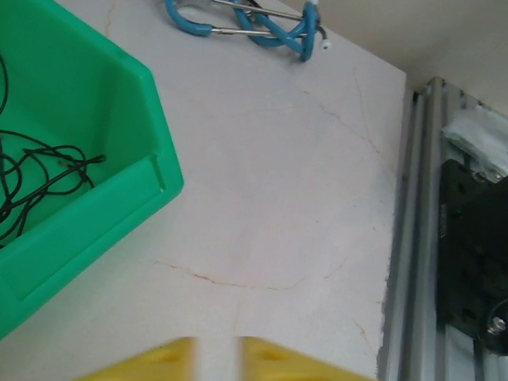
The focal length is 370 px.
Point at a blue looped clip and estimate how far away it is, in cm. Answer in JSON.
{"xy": [254, 20], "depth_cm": 39.9}
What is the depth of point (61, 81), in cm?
20.0
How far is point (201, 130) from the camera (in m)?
0.28
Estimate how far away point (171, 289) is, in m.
0.20
